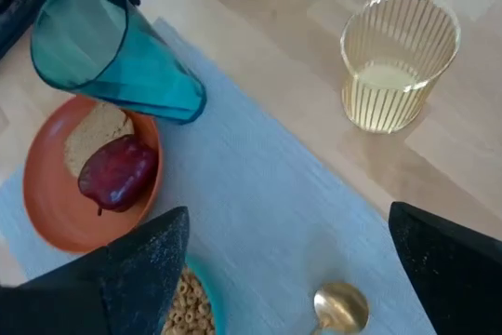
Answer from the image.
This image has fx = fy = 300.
For a two-finger grasp, how wide is the dark red apple?
[a] 47 millimeters [b] 76 millimeters
Answer: b
Work out how far the dark red apple is from the camera's viewpoint.
[a] 303 millimeters [b] 582 millimeters
Answer: a
